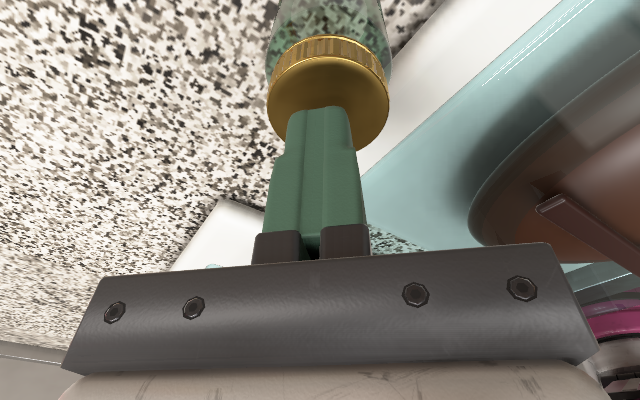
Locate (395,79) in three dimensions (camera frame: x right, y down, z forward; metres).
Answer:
(0.049, -0.079, 0.223)

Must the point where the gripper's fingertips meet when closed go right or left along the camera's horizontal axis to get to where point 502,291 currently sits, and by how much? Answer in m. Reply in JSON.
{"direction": "right", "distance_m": 0.029}

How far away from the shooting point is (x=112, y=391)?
6.0cm

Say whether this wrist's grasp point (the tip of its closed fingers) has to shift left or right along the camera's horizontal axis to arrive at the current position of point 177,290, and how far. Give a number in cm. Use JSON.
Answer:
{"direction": "left", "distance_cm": 3.2}

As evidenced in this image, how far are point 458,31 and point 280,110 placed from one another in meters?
0.119

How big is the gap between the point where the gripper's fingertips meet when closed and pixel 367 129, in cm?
4.0

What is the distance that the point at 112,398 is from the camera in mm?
59

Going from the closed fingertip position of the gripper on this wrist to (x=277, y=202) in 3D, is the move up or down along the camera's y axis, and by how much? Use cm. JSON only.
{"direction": "down", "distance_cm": 2.0}

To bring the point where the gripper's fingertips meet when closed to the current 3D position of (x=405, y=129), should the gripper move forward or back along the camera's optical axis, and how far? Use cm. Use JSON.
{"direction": "forward", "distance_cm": 11.9}

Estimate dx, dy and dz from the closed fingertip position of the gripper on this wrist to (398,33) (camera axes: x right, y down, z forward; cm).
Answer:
(5.0, -9.1, 9.5)

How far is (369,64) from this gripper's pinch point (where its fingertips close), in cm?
4.3

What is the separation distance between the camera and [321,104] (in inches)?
5.98

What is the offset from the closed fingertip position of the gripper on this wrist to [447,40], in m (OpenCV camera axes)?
(0.072, -0.074, 0.069)

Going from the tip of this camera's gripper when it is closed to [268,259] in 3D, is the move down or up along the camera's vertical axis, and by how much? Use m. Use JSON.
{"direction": "down", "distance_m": 0.033}

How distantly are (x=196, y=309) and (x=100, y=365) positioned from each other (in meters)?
0.020

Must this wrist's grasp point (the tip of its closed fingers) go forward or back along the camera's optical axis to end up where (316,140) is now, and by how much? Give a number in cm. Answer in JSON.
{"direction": "back", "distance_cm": 2.5}

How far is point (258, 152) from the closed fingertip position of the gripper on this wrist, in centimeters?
19.1

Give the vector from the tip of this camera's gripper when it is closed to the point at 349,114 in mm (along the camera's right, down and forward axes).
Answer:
(11, -20, 26)

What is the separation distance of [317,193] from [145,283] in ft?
0.149

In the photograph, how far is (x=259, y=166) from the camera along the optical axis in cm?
32.4
